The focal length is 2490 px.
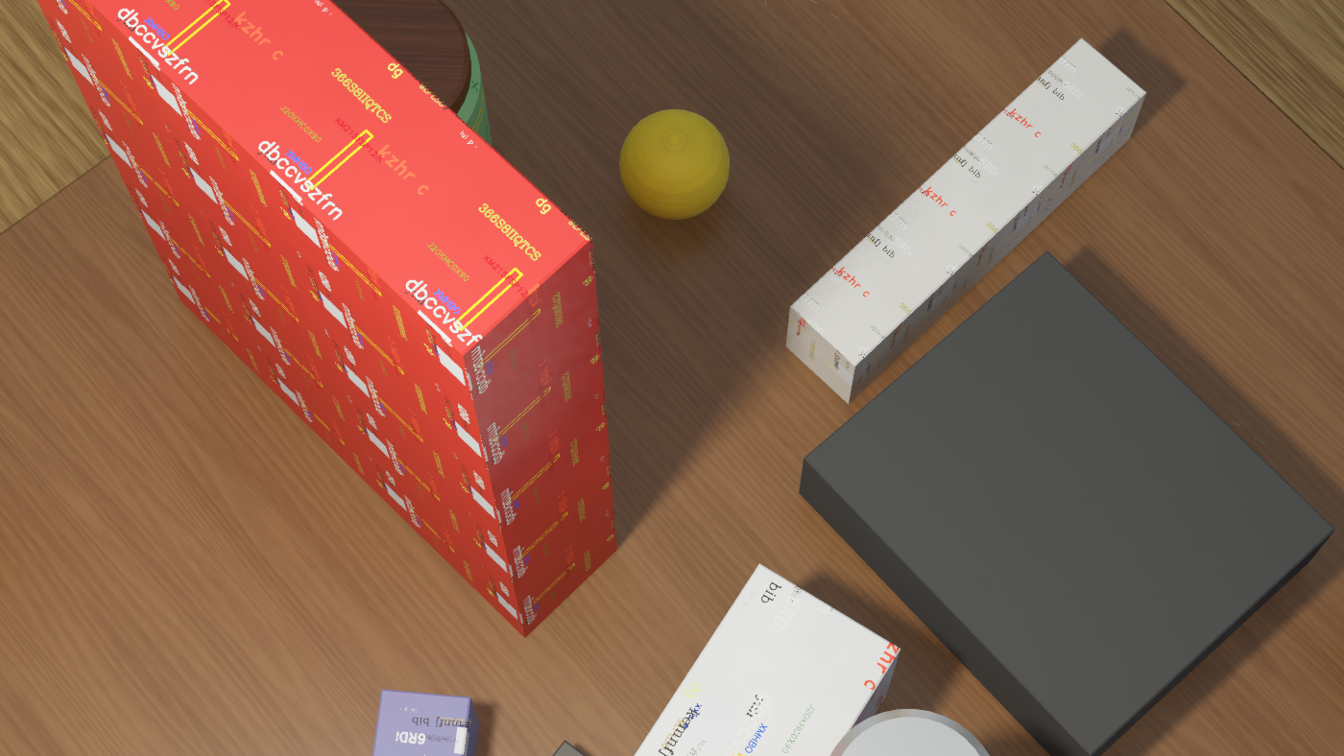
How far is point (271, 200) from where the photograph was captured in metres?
0.797

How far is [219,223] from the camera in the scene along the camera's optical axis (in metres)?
0.894

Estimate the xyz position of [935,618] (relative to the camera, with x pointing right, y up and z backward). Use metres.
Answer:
(0.109, -0.099, -1.026)

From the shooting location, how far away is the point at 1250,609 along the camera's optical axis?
39.67 inches

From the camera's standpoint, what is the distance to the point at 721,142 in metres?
1.088

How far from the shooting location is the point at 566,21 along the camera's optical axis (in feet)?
3.777

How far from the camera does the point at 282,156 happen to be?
0.770 m

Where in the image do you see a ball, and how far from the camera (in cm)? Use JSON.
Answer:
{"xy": [674, 164], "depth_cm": 107.3}

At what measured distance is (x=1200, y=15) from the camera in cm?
205.1

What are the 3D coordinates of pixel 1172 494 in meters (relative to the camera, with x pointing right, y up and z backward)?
(0.205, -0.048, -1.017)

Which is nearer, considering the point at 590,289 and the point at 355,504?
the point at 590,289

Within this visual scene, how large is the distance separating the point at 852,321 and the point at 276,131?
0.341m

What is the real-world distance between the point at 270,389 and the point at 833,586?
25.9 cm

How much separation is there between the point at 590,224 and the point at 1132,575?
0.947 ft

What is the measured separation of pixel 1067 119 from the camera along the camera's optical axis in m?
1.080

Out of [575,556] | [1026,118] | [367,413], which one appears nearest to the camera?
[367,413]

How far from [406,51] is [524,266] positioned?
11.85 inches

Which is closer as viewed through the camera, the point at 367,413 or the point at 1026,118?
the point at 367,413
